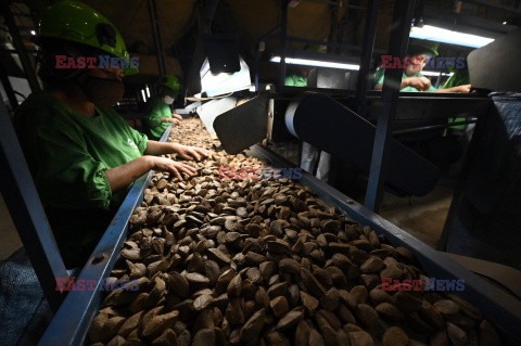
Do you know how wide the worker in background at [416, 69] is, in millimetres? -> 463 millimetres or so.
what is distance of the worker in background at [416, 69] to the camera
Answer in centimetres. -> Estimated at 259.6 centimetres.
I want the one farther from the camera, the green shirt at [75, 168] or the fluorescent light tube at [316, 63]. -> The fluorescent light tube, I'd say.
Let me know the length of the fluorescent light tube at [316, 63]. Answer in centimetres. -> 105.7 centimetres, roughly.
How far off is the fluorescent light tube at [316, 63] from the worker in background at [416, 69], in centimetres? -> Close to 111.8 centimetres.
